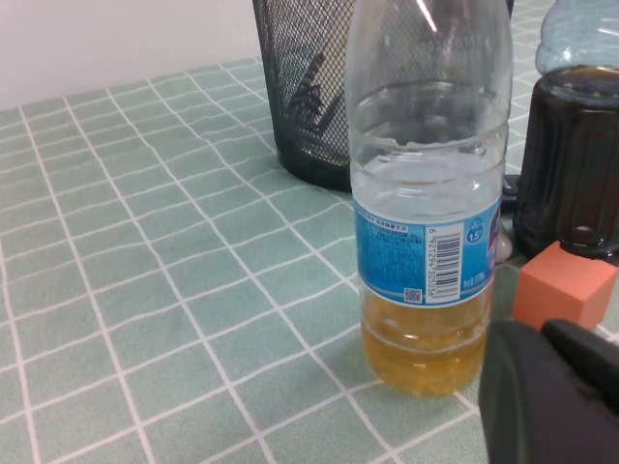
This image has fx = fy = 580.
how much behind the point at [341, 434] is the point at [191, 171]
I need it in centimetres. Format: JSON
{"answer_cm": 23.7}

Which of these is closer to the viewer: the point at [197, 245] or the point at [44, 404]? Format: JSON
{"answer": "point at [44, 404]"}

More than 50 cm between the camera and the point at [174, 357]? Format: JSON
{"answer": false}

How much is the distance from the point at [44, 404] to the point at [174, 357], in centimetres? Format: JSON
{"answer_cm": 7.0}

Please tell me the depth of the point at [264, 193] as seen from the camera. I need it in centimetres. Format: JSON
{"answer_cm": 47.5}

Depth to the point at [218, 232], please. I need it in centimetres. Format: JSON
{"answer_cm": 43.5}

